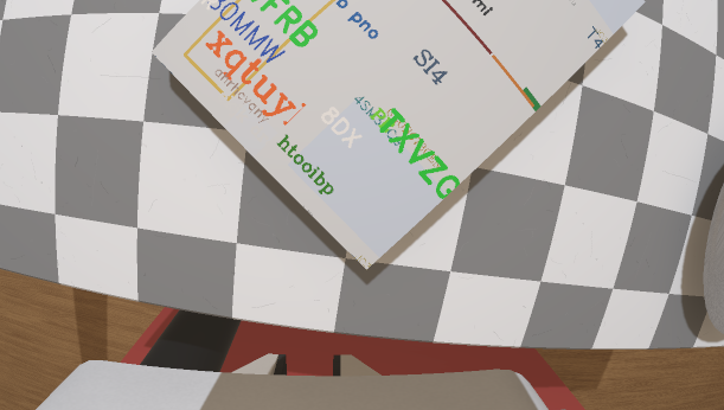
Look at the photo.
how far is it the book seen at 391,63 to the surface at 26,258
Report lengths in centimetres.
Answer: 23.5 centimetres.
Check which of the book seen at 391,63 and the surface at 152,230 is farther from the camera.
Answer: The surface at 152,230.
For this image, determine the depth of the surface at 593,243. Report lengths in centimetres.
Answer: 22.1 centimetres.
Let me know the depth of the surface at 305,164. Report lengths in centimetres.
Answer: 17.9 centimetres.
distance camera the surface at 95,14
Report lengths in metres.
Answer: 0.177 metres.
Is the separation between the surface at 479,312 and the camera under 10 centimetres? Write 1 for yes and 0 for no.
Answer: 0
